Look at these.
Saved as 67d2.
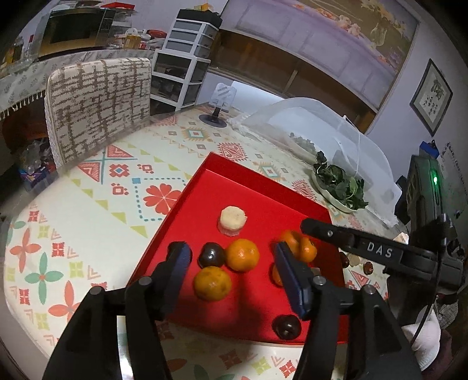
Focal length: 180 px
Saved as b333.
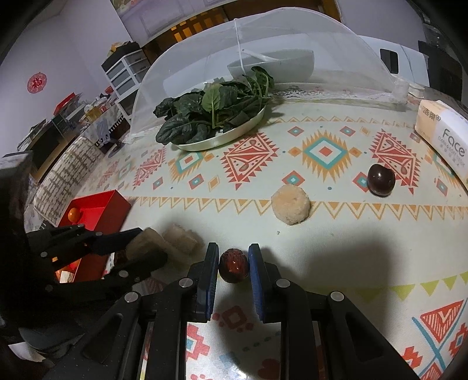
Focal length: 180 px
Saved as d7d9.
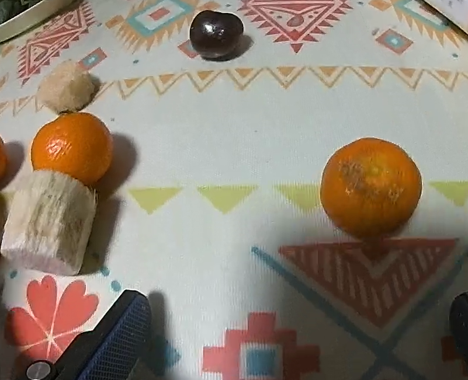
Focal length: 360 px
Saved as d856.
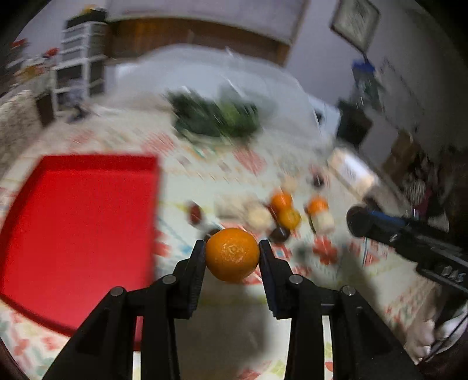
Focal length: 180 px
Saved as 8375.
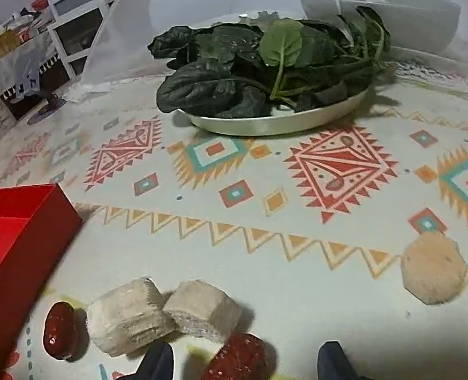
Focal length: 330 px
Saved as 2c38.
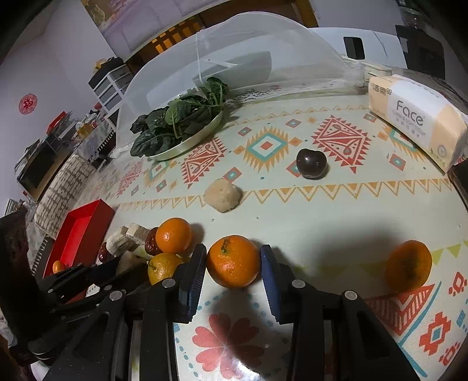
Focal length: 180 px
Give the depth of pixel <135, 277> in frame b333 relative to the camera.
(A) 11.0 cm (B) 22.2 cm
(A)
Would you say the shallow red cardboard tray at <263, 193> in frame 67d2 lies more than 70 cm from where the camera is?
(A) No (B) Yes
(A)
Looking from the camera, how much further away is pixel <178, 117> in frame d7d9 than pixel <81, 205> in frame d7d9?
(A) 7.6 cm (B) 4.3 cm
(B)
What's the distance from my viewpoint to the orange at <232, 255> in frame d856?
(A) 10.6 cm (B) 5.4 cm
(A)
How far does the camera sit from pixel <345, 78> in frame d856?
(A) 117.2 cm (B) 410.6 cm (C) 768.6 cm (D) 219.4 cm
(A)
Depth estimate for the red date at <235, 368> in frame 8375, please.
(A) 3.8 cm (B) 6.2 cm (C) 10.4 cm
(C)
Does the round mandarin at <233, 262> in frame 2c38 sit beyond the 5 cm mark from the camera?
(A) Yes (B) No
(A)
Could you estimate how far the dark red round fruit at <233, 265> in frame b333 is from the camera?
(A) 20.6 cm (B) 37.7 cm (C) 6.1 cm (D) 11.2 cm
(D)
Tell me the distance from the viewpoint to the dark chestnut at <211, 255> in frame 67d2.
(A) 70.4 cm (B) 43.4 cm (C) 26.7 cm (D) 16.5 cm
(D)
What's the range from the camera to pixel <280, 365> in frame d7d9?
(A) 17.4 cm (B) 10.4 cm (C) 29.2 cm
(B)
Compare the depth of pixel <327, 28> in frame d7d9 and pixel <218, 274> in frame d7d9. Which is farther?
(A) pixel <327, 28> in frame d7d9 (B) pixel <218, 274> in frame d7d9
(A)
